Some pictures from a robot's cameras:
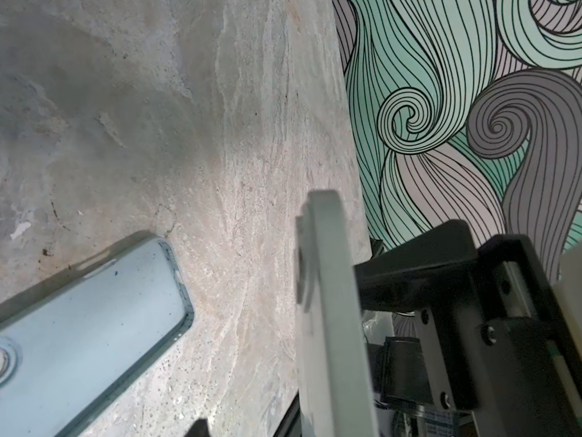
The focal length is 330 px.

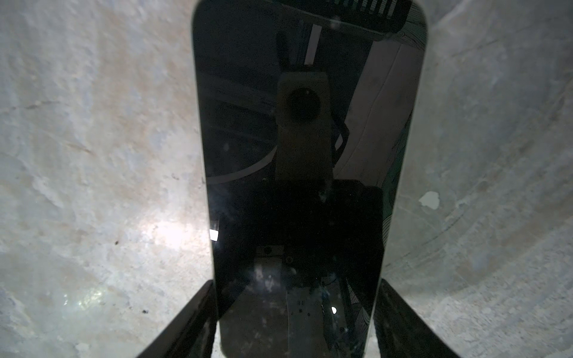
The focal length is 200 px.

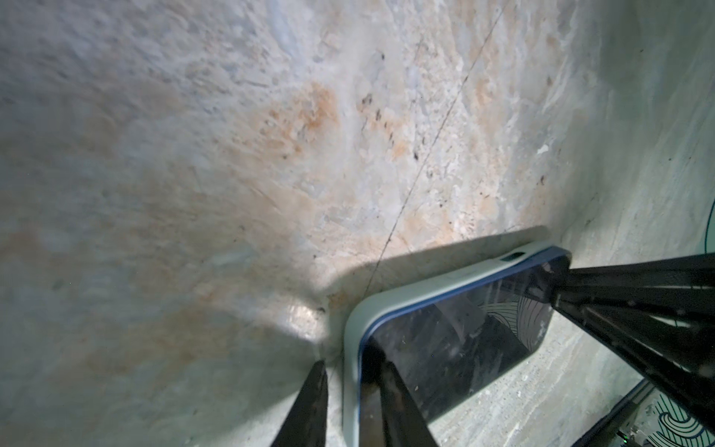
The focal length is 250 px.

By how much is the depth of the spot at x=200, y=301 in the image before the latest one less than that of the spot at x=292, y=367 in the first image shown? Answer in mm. 317 millimeters
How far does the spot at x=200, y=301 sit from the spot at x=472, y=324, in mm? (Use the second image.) 129 millimeters
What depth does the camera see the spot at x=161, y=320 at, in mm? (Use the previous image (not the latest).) 104 millimeters
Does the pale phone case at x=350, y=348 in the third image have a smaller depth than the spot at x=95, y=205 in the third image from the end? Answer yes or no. yes
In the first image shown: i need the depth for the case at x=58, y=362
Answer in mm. 180 millimeters
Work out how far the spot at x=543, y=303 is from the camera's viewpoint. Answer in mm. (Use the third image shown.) 149 millimeters
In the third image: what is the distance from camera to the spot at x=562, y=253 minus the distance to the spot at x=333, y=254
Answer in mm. 51 millimeters
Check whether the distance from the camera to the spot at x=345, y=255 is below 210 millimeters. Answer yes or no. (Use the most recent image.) yes
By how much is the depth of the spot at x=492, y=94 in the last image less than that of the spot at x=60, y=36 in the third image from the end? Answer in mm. 83 millimeters
